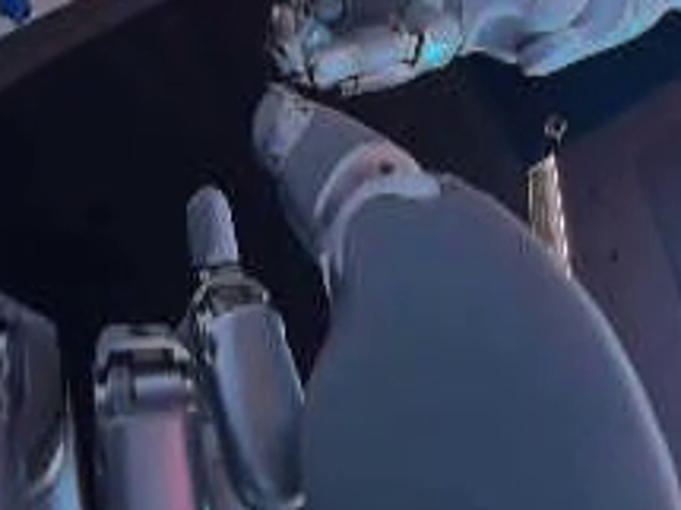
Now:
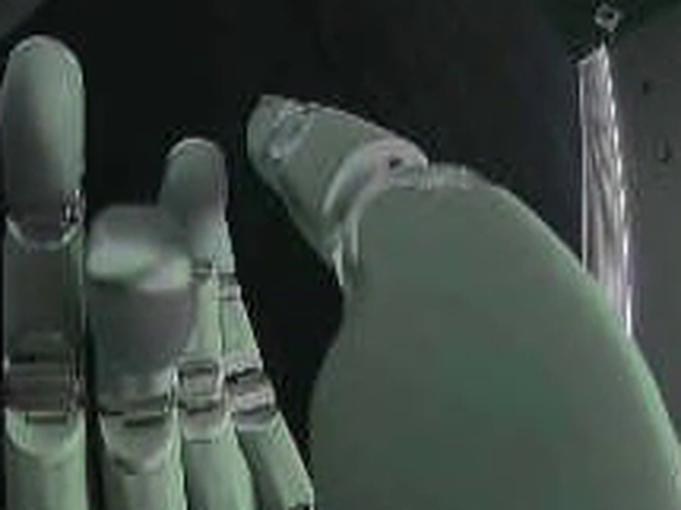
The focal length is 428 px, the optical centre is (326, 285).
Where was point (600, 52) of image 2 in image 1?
[549, 161]
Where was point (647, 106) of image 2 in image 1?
[594, 212]
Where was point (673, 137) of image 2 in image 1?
[619, 240]
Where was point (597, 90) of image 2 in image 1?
[546, 199]
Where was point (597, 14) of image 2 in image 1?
[546, 125]
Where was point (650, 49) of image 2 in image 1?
[596, 157]
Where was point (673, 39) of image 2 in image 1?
[617, 146]
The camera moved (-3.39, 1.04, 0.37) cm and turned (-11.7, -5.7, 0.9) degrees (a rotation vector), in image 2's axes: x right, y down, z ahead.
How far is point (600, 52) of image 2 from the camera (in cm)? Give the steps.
In image 1: (549, 161)
Lens distortion: too large to triangulate
Depth by eye: about 213.2 cm
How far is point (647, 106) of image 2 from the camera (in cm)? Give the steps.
In image 1: (594, 212)
Lens distortion: too large to triangulate
Depth by eye: about 169.5 cm
